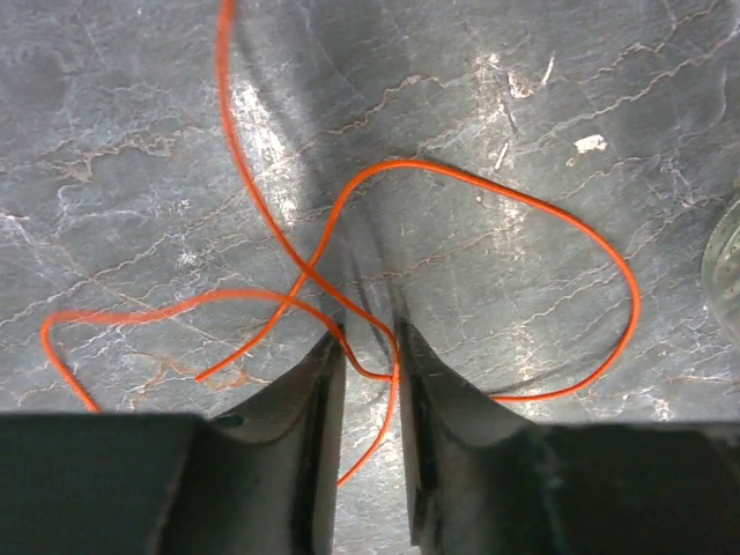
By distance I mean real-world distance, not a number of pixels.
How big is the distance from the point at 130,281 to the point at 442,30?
11.4 centimetres

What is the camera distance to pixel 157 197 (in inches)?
4.90

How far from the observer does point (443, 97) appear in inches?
4.41

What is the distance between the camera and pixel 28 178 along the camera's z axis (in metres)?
0.121

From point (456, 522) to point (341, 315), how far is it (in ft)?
0.309

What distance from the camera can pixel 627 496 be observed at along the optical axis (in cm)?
3.0

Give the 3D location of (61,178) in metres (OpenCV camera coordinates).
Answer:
(-0.085, -0.027, 0.121)

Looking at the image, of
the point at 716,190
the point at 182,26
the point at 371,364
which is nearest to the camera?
the point at 182,26

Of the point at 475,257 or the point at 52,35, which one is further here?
the point at 475,257

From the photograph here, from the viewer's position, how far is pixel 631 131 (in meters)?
0.117

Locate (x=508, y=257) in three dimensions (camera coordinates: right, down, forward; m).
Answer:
(0.039, -0.006, 0.137)

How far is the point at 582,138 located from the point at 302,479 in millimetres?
107

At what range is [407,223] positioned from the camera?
0.130m

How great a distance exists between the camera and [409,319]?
0.487 feet

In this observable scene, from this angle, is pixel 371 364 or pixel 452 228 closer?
pixel 452 228

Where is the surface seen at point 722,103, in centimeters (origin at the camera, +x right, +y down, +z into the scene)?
(8.7, -4.4, 11.4)

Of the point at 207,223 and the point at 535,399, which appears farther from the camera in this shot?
the point at 535,399

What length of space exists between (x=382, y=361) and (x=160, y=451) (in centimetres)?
12.8

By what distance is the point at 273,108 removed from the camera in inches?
4.43

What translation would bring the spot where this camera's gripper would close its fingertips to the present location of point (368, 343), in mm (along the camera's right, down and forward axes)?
(-1, 3, 4)

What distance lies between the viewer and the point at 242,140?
117 mm

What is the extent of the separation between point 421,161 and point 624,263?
0.072 metres

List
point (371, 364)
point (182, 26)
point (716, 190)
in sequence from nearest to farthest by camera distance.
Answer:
point (182, 26)
point (716, 190)
point (371, 364)

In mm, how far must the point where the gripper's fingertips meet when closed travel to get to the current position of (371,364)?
14

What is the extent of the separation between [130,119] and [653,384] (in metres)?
0.190

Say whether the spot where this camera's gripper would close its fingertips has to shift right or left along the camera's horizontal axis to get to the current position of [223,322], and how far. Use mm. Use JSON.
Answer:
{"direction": "left", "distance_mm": 48}

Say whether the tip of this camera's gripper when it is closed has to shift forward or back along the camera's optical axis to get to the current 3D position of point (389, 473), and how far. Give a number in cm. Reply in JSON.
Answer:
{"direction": "forward", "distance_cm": 4.2}
